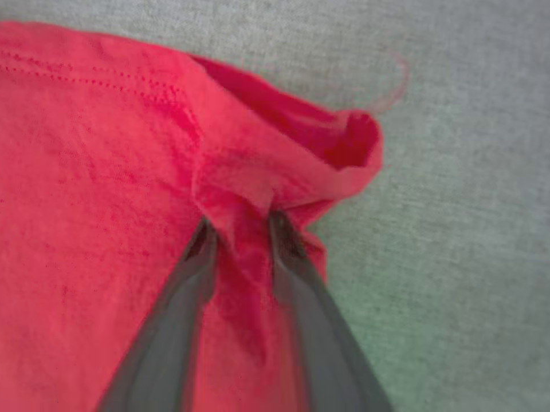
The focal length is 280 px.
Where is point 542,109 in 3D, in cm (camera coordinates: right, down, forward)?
(9.3, -3.4, 10.3)

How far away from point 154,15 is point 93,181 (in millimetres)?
71

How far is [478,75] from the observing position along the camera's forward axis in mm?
104

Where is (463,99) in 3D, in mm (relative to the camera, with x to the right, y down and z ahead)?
(66, -38, 104)

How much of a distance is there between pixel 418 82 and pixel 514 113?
3.5cm

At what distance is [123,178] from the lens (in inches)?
4.33

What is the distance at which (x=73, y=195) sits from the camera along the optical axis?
0.365 feet

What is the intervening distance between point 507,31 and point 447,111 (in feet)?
0.117

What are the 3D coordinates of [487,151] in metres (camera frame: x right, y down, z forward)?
(0.074, -0.019, 0.104)

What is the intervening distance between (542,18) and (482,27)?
0.022 metres

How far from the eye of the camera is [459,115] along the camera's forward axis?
0.341ft

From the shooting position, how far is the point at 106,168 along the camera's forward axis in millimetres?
110

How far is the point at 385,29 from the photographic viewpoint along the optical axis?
10.1 cm

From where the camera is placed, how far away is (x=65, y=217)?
0.108 metres

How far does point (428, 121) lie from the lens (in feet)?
0.335

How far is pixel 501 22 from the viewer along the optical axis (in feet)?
0.334
